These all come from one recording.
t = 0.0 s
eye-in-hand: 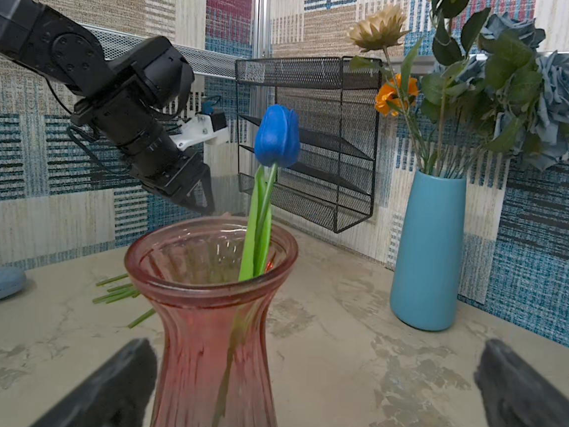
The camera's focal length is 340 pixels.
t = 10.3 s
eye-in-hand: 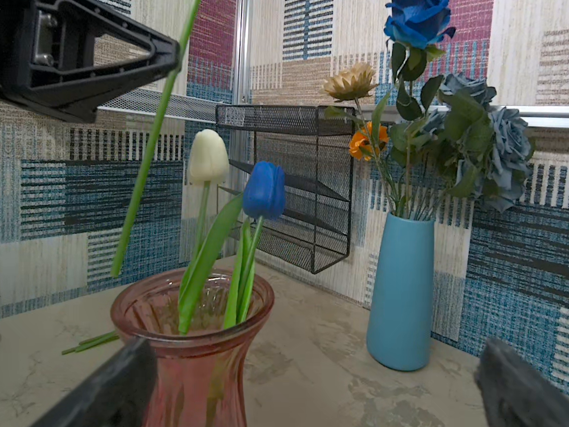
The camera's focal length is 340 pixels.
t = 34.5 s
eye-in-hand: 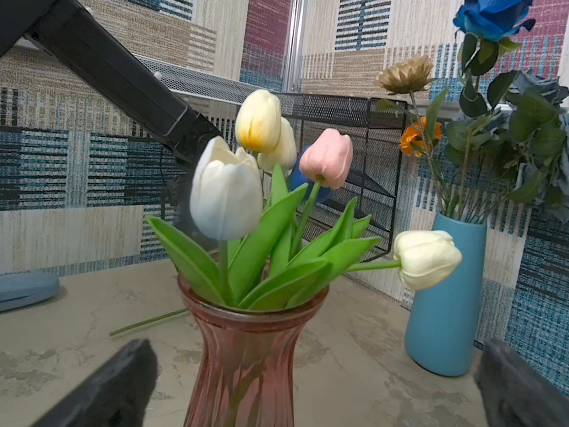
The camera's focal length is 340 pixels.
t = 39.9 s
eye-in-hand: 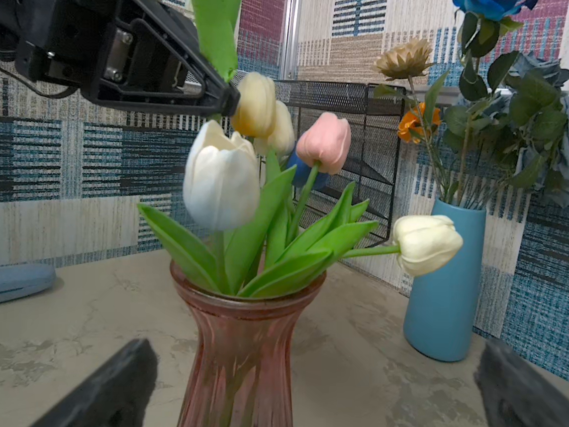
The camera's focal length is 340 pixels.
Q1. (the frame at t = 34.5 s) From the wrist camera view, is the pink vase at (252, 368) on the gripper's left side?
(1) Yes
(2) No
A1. (1)

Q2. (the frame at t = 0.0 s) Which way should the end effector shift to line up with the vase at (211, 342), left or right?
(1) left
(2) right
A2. (1)

